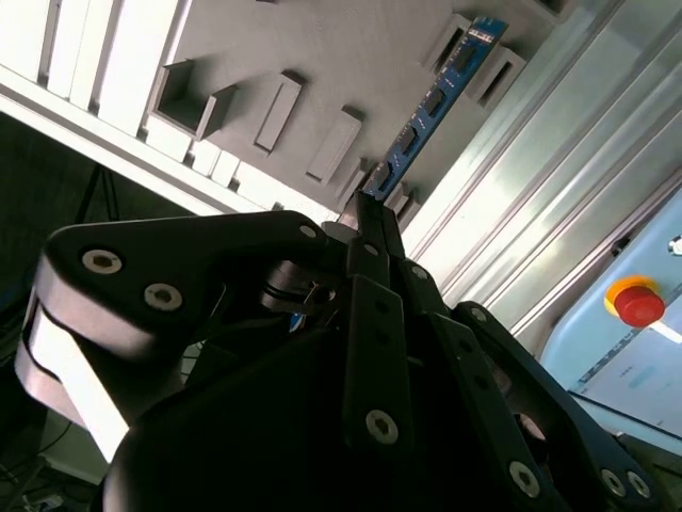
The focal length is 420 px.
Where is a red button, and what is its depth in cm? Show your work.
Location: (637, 304)
Edge pixels: (623, 291), (653, 321)
Size in pixels = √((653 − 623)² + (321 − 291)²) = 42 px
True size ≈ 2.9 cm
Distance from the camera = focal length × true size ÷ size in pixels = 420 × 2.9 ÷ 42 = 29.0 cm
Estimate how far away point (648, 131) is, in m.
0.288
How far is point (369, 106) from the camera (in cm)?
29.2
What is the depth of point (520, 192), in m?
0.318
